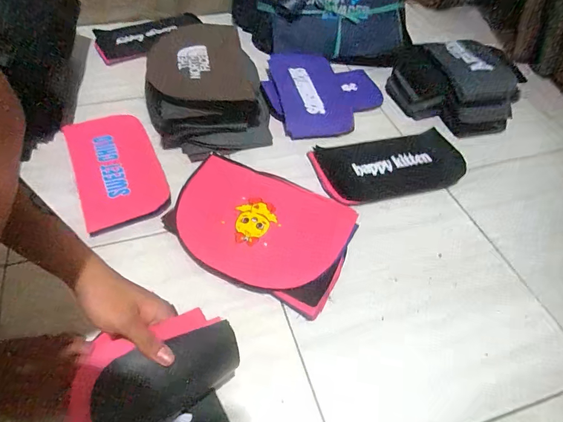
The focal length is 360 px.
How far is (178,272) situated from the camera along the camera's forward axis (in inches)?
22.36

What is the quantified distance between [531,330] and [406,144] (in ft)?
1.317

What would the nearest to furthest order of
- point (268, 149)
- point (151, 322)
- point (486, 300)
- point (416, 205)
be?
point (151, 322)
point (486, 300)
point (416, 205)
point (268, 149)

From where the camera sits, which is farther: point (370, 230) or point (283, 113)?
point (283, 113)

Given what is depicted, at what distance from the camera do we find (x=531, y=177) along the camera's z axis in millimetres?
788

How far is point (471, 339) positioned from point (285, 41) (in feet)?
2.859

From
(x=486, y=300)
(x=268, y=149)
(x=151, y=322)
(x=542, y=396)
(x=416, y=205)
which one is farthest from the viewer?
(x=268, y=149)

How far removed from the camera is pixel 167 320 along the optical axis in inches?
14.10

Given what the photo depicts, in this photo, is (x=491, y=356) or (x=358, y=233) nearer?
(x=491, y=356)

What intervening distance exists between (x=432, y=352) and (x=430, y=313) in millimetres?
58

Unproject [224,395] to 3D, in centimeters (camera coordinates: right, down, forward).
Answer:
(-7.4, 23.8, 45.6)

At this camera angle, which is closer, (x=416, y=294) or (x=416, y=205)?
(x=416, y=294)

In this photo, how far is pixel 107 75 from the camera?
0.889 m

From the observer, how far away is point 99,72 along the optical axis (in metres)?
0.892

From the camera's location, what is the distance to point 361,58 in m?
1.025

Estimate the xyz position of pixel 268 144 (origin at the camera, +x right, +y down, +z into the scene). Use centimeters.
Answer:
(-2.8, -14.1, 74.8)

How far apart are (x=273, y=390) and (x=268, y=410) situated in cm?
2.5

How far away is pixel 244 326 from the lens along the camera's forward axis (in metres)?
0.521

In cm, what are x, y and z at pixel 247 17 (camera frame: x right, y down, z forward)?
(-9.9, -54.8, 99.8)

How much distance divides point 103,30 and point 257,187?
0.740 metres

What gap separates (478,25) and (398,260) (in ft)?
3.647

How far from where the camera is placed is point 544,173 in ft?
2.630

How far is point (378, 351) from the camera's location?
53.9 centimetres
